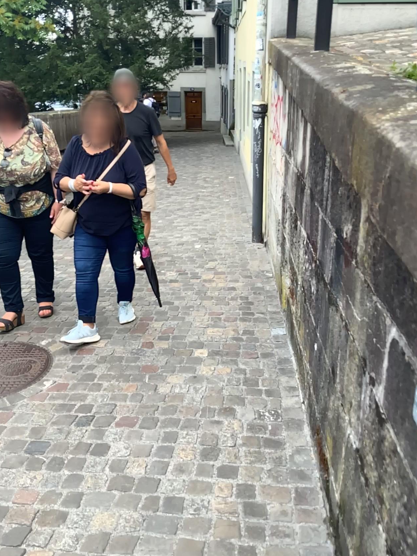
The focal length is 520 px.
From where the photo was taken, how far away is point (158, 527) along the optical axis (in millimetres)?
1814

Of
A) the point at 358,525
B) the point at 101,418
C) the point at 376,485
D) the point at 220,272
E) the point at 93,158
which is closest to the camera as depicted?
the point at 376,485

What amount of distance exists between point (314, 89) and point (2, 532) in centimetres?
188

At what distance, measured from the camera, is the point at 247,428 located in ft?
7.74

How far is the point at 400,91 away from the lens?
1248mm

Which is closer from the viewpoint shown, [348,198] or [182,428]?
[348,198]

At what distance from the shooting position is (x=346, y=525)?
61.4 inches

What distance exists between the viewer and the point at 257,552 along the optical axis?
1.70 m

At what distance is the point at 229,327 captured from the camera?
3421 mm

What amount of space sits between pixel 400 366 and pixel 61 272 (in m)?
3.68

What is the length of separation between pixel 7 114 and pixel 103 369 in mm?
1607

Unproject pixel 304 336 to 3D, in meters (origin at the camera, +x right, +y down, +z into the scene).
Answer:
(0.49, 0.30, 2.68)

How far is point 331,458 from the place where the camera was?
178 centimetres

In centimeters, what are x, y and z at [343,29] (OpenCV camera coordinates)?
(116, -212, 444)

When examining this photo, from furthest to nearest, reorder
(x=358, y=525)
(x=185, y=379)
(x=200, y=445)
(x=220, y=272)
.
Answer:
(x=220, y=272)
(x=185, y=379)
(x=200, y=445)
(x=358, y=525)

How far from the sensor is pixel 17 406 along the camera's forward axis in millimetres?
2605

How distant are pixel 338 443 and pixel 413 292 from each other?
0.86 meters

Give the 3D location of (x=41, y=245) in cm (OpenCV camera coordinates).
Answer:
(-112, -22, 351)

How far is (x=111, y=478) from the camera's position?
6.78 feet

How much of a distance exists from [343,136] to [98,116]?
2000mm

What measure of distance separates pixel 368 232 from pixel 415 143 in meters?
0.46

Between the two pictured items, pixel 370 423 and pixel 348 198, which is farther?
pixel 348 198
